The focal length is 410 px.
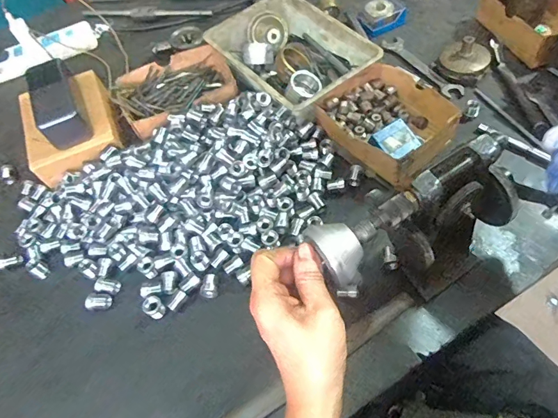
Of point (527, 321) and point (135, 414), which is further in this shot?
point (527, 321)

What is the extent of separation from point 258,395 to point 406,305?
0.602 feet

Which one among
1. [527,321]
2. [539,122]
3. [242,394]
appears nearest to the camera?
[242,394]

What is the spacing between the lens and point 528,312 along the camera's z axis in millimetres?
1014

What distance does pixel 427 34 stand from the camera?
72.1 cm

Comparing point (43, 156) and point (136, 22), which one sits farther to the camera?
point (136, 22)

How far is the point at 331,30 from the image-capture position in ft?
2.175

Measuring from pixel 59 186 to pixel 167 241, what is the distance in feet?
0.647

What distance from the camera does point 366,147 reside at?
534mm

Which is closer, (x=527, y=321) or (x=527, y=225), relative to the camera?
(x=527, y=225)

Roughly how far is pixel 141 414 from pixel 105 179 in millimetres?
291

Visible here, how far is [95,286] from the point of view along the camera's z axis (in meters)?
0.515

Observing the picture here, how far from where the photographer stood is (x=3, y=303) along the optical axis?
1.761 feet

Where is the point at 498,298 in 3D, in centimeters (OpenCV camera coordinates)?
(24.7, 10.0, 45.0)

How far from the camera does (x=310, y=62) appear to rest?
26.60 inches

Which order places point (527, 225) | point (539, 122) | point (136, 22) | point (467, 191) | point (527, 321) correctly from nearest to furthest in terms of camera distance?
point (467, 191) < point (527, 225) < point (539, 122) < point (136, 22) < point (527, 321)

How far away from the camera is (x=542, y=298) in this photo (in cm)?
102.2

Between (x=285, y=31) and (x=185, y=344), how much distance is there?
0.520 metres

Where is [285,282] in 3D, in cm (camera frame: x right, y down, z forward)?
(0.5, 5.7, 32.1)

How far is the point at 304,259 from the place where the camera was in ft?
1.006

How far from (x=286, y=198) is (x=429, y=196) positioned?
23.5cm

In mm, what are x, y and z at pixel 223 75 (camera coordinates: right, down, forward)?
(-93, -226, 706)

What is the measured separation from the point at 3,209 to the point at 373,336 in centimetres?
55.9
